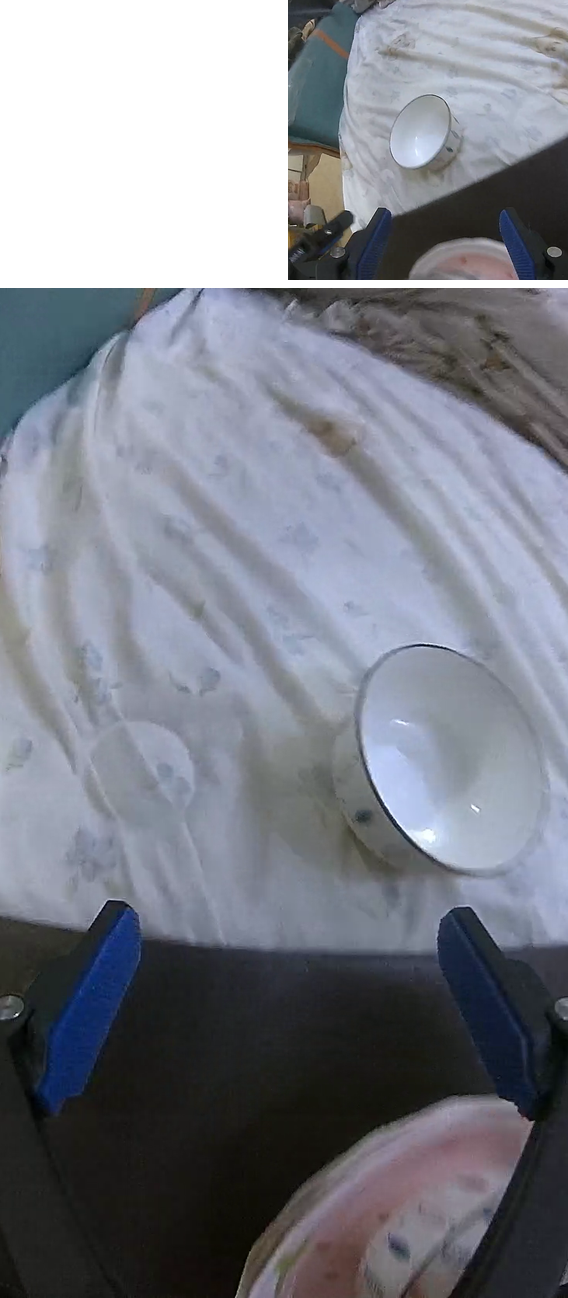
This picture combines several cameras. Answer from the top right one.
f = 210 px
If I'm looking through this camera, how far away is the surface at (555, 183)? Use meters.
It's 0.196 m away.
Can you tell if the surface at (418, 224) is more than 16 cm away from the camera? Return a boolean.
true
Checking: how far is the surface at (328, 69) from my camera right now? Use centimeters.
62.5 cm.
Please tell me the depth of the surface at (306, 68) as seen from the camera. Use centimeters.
It's about 53.6 cm away.
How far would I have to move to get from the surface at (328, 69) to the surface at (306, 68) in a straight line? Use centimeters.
~9.8 cm
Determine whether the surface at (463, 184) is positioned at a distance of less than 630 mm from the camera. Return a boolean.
true
